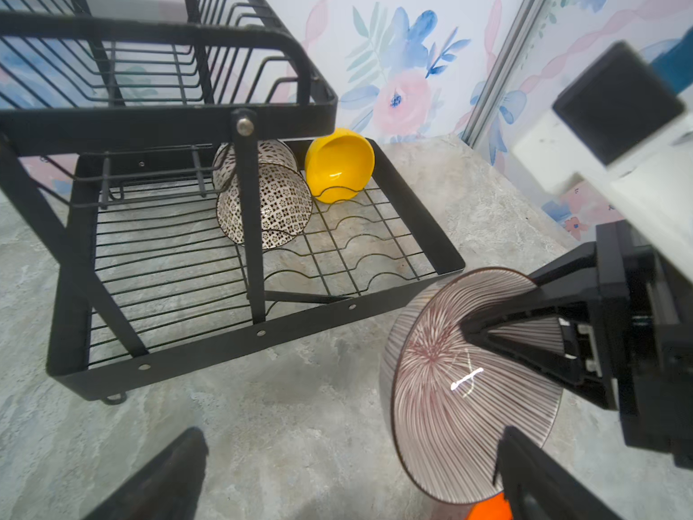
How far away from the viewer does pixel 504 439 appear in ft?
0.292

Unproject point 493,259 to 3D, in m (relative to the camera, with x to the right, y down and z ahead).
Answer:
(0.245, -0.001, 0.495)

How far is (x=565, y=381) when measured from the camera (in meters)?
0.159

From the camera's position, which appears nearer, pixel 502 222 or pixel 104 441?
pixel 104 441

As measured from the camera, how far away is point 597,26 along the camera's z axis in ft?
1.717

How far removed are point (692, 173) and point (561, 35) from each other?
64.3 cm

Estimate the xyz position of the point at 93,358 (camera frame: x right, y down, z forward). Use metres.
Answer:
(-0.250, 0.091, 0.301)

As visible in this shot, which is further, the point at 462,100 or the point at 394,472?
the point at 462,100

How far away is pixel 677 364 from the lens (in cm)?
10.1

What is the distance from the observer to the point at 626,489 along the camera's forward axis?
0.308m

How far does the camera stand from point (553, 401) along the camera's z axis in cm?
17.3

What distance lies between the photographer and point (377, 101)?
58.6 cm

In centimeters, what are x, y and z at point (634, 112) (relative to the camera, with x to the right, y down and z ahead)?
(9.8, -4.7, 10.2)

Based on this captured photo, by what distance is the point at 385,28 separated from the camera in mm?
501

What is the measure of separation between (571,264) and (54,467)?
0.402m

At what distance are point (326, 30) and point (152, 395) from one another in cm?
49.8

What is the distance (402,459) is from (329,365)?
8.03 inches

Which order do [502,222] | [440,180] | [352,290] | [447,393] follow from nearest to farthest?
[447,393], [352,290], [502,222], [440,180]

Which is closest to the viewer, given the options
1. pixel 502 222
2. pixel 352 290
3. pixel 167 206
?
pixel 352 290

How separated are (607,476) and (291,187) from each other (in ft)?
1.580

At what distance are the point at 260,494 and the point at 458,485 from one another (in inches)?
7.31

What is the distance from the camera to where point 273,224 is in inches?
16.62

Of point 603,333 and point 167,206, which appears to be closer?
point 603,333
